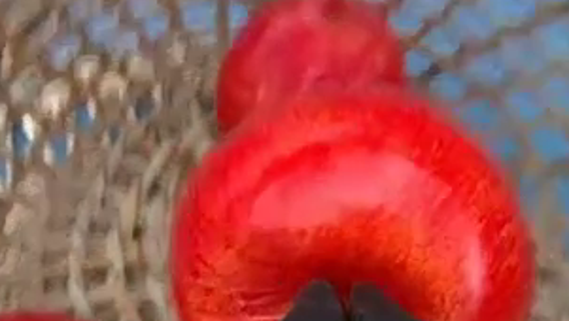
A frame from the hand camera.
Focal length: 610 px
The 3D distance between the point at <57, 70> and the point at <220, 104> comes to 82 mm.
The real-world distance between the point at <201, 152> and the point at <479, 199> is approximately 203 mm.
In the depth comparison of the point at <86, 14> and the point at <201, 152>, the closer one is the point at <86, 14>.
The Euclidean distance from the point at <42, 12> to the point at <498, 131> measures 204 mm.
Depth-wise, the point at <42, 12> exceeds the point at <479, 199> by 122 mm.
